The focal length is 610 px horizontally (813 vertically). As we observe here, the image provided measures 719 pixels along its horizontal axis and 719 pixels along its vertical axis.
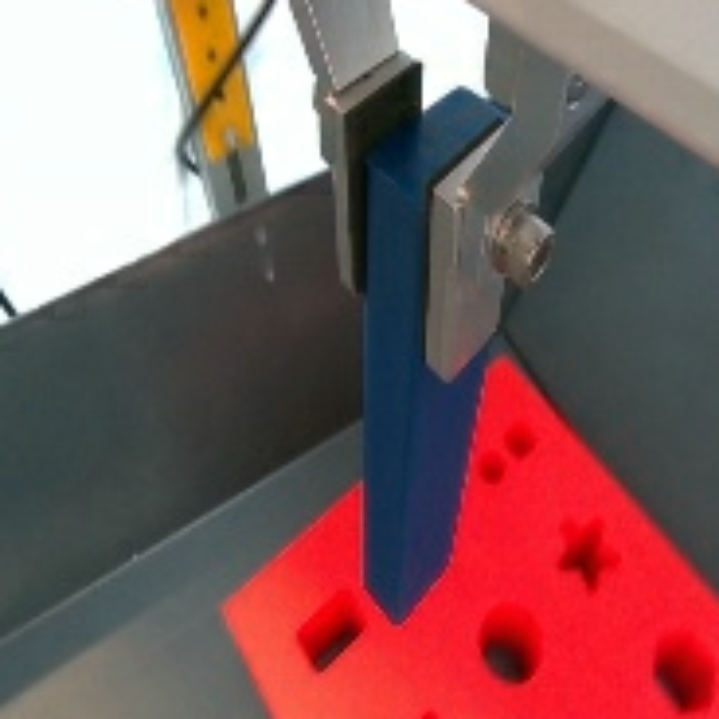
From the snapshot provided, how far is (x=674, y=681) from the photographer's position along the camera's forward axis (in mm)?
348

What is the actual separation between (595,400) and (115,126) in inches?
14.05

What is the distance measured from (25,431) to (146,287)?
9.5 centimetres

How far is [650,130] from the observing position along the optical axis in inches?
16.83

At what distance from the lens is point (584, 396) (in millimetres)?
450

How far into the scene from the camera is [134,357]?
374 millimetres

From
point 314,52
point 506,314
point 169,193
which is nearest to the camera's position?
point 314,52

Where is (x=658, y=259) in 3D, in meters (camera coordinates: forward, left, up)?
(0.416, -0.207, 0.052)

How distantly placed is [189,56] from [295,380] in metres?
0.166

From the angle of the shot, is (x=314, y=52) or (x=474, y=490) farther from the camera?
(x=474, y=490)

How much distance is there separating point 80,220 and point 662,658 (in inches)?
16.52

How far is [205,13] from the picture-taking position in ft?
1.177

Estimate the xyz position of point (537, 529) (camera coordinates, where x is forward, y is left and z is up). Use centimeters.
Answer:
(36.5, -10.9, -7.8)

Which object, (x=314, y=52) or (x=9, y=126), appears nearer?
(x=314, y=52)

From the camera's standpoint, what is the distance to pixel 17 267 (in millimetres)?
405

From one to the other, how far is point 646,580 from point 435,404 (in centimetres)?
24.3

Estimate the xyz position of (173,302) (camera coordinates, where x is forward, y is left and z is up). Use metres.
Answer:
(0.373, 0.111, 0.025)

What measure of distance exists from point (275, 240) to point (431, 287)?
10.20 inches

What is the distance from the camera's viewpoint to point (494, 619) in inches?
13.78

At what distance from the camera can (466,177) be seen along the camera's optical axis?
0.127 meters

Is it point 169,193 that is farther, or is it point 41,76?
point 169,193

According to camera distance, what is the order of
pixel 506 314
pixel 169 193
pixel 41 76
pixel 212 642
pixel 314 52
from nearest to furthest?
pixel 314 52 < pixel 41 76 < pixel 212 642 < pixel 169 193 < pixel 506 314

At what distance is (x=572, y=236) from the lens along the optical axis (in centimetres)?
46.6
